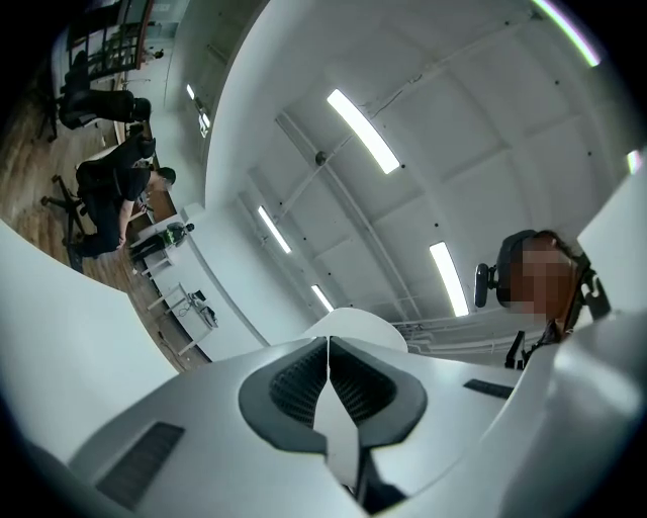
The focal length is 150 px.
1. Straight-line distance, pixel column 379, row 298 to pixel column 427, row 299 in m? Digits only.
1.02
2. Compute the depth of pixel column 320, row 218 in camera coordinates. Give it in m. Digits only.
3.17
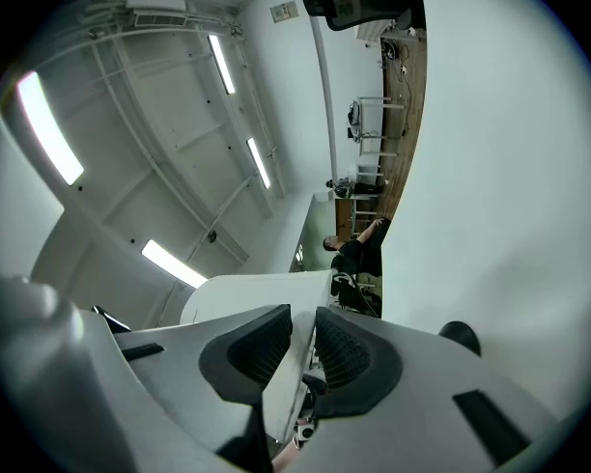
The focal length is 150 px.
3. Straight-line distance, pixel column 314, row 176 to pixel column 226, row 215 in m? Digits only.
2.94
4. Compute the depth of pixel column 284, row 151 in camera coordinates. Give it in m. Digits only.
3.95
